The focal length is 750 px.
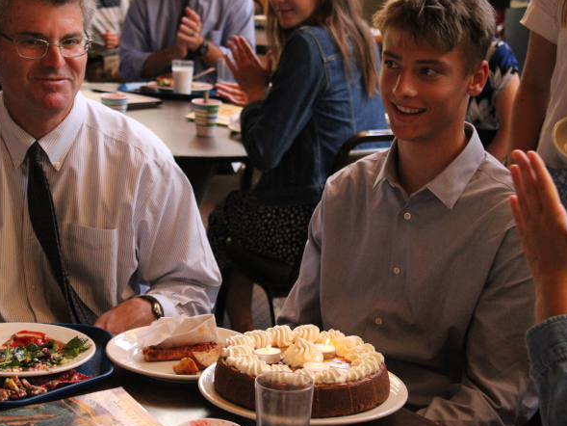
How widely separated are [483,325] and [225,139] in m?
1.69

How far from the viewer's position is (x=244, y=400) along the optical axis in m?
1.10

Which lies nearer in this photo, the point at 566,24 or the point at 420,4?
the point at 420,4

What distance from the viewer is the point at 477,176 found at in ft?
5.18

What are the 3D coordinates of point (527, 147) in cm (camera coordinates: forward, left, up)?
(230, -74, 20)

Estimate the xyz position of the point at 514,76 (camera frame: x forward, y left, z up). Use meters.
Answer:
(2.93, -0.90, 0.53)

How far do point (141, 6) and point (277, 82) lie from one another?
80.3 inches

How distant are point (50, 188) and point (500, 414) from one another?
107 centimetres

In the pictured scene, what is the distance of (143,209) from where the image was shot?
68.4 inches

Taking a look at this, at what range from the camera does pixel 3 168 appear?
1.67 metres

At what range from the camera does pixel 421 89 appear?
1.61 m

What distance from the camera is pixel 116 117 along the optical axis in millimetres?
1817

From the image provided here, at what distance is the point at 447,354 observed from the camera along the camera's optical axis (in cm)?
156

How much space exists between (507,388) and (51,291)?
99 cm

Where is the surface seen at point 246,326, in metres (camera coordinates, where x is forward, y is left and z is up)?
(3.09, 0.15, -0.47)

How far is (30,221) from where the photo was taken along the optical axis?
1.66m

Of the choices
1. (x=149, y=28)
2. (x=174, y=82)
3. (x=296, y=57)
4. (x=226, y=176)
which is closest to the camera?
(x=296, y=57)

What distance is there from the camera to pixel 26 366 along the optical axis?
1250mm

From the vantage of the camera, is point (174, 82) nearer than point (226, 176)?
Yes

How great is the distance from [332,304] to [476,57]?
0.62 metres

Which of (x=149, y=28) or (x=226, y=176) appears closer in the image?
(x=149, y=28)

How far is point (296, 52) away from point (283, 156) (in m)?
0.39

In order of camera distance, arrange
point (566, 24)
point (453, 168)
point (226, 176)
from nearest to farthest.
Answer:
point (453, 168) < point (566, 24) < point (226, 176)
